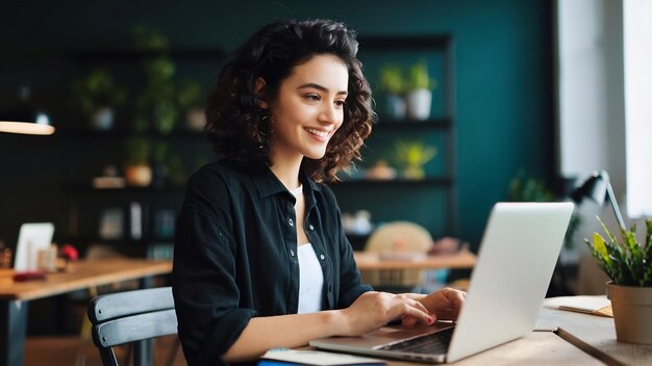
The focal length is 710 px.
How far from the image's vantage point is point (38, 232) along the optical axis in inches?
153

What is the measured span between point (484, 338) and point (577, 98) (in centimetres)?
463

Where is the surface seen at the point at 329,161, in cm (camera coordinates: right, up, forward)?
(1, 6, 198)

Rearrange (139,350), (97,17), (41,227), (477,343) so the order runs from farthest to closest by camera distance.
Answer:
(97,17) > (41,227) > (139,350) > (477,343)

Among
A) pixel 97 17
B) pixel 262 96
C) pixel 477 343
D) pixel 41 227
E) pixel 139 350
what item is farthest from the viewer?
pixel 97 17

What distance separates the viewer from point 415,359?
118 centimetres

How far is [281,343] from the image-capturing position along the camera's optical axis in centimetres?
132

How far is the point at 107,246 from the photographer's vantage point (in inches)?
244

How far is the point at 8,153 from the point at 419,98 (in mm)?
3676

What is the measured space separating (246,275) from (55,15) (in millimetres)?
5678

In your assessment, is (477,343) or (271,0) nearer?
(477,343)

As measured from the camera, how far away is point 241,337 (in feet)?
4.35

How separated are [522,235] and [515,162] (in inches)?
202

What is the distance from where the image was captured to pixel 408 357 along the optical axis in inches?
46.9

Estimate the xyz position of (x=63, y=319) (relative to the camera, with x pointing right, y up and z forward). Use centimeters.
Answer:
(-227, -118, 614)

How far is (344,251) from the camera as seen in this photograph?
1.89 meters

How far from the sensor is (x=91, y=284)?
141 inches

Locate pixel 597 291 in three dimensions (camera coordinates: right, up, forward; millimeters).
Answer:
(1724, -692, 4520)

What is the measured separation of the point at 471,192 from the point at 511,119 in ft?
2.39

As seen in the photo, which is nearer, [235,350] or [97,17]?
[235,350]

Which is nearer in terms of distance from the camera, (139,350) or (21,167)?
(139,350)

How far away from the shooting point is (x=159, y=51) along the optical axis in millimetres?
6176

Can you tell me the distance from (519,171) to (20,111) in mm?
3969
